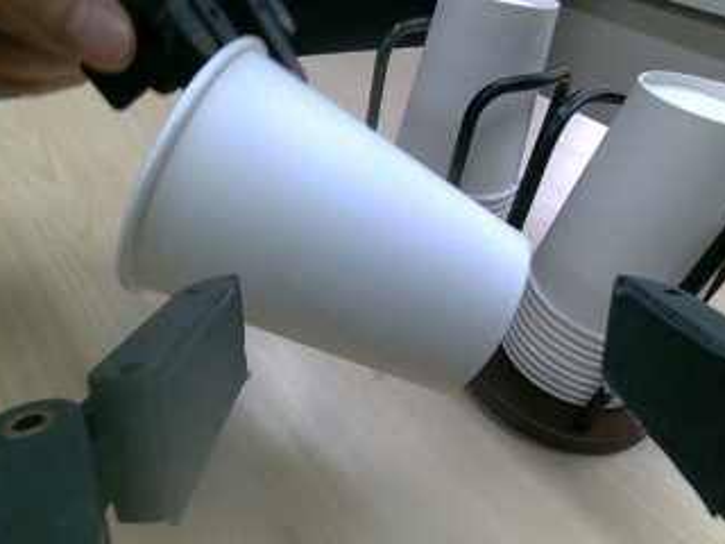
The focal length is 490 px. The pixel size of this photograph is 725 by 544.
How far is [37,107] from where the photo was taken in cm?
39.4

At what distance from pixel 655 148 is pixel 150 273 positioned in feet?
0.53

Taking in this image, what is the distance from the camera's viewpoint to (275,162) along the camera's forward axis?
4.28 inches

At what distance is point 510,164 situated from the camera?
247 millimetres

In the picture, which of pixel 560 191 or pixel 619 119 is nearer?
pixel 619 119

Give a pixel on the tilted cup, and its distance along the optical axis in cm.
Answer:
(320, 239), 11.1 cm

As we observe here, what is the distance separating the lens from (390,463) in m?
0.20

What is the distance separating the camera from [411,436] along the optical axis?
0.21 meters

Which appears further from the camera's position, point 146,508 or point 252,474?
point 252,474

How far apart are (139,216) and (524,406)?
0.18m

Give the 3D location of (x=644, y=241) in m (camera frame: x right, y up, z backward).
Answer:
(0.102, 0.011, -0.173)

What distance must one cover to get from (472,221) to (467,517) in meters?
0.12

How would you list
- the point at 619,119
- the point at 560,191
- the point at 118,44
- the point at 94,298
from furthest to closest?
the point at 560,191 → the point at 94,298 → the point at 619,119 → the point at 118,44

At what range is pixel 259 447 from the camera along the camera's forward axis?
20.0cm

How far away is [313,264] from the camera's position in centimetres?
11.2

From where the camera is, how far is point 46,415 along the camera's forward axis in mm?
63

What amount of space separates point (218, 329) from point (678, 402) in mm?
73

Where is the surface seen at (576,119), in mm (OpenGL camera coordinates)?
(243, 173, -546)
